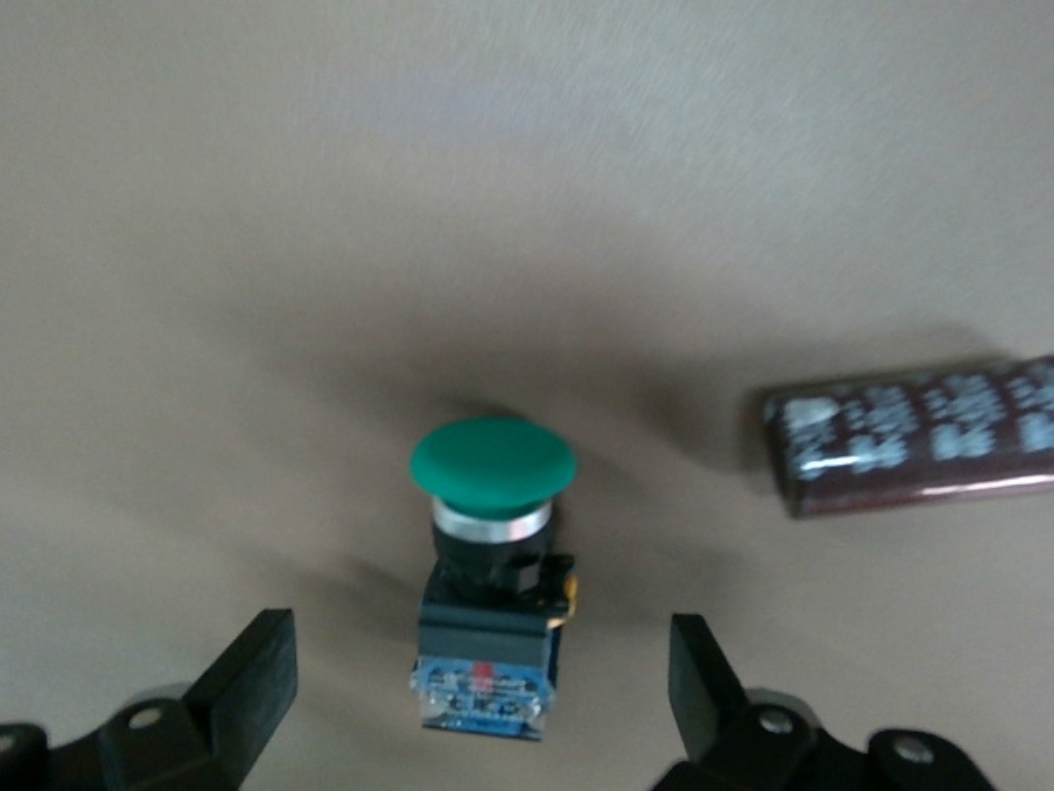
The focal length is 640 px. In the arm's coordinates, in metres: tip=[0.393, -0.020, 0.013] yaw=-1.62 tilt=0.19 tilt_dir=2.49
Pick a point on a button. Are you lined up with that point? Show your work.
Button: at (493, 569)
Going straight down, the gripper lands at: (489, 630)
Gap right in the picture ≈ 0.003 m
Gap up in the picture ≈ 0.023 m
Picture right, in the arm's axes = (cos(yaw), sin(yaw)) = (cos(-1.62), sin(-1.62)) = (-0.049, -0.999)
Picture up, in the arm's axes = (-sin(yaw), cos(yaw)) = (0.999, -0.049)
Move = gap right × picture right + gap up × picture up = 0.003 × (-0.049, -0.999) + 0.023 × (0.999, -0.049) = (0.023, -0.004) m
New position = tip + move = (0.393, -0.020) + (0.023, -0.004) = (0.416, -0.024) m
Length of the move = √(0.023² + (-0.004)²) = 0.023 m
Lined up (within 0.02 m)? 0.023 ≥ 0.02, so no
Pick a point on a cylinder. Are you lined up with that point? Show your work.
Cylinder: at (914, 439)
Going straight down, the gripper lands at: (489, 630)
Gap right in the picture ≈ 0.090 m
Gap up in the picture ≈ 0.059 m
Picture right, in the arm's axes = (cos(yaw), sin(yaw)) = (cos(-1.62), sin(-1.62)) = (-0.049, -0.999)
Picture up, in the arm's axes = (-sin(yaw), cos(yaw)) = (0.999, -0.049)
Move = gap right × picture right + gap up × picture up = 0.090 × (-0.049, -0.999) + 0.059 × (0.999, -0.049) = (0.055, -0.093) m
New position = tip + move = (0.393, -0.020) + (0.055, -0.093) = (0.448, -0.113) m
Length of the move = √(0.055² + (-0.093)²) = 0.108 m
Lined up (within 0.02 m)? 0.108 ≥ 0.02, so no
